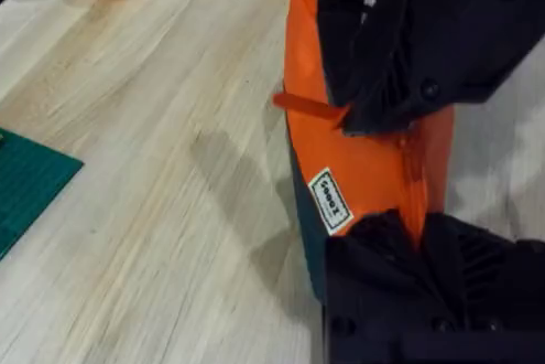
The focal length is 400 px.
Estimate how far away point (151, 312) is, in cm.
24.9
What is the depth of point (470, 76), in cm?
12.6
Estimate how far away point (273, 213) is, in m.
0.282
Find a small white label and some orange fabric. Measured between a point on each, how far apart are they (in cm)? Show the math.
Small white label: at (335, 212), depth: about 20.9 cm
Orange fabric: at (374, 163), depth: about 19.4 cm
Difference in the image plane: about 3.1 cm
Depth difference = 20.9 - 19.4 = 1.5 cm
Total distance = sqrt(difference in the image plane^2 + depth difference^2) = sqrt(3.1^2 + 1.5^2) = 3.4 cm
